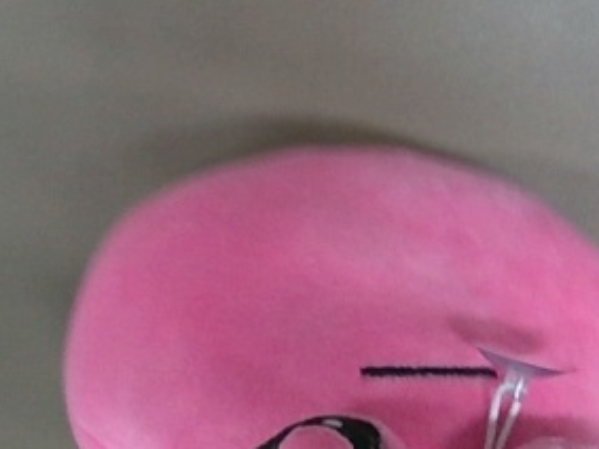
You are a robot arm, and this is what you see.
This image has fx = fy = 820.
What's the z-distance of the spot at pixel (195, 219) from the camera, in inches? 11 inches
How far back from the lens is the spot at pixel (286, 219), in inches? 10 inches
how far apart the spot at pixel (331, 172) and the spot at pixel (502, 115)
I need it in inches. 3 inches
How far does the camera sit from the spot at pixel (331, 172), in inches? 11 inches
